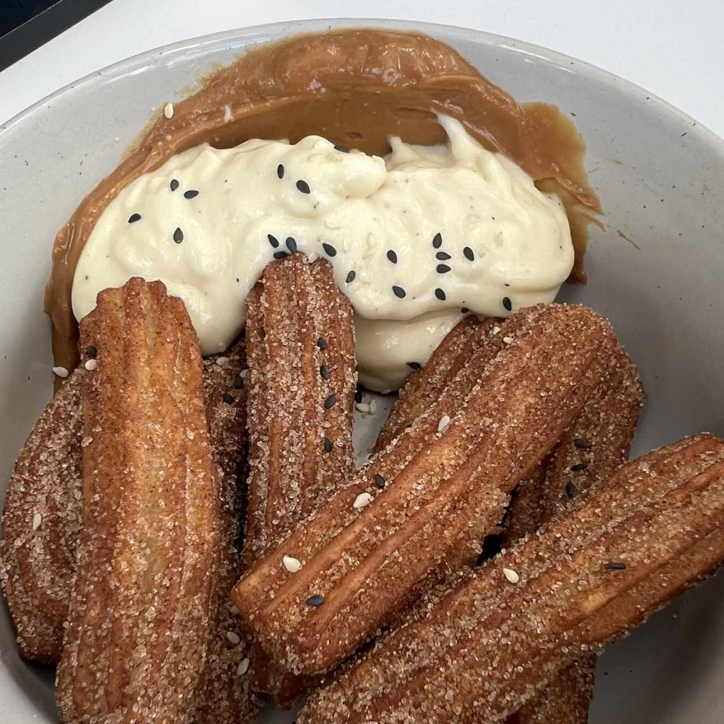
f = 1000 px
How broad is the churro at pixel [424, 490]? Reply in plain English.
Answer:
Looks like 24 mm.
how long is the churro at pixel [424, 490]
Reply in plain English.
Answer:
My estimate is 90 mm.
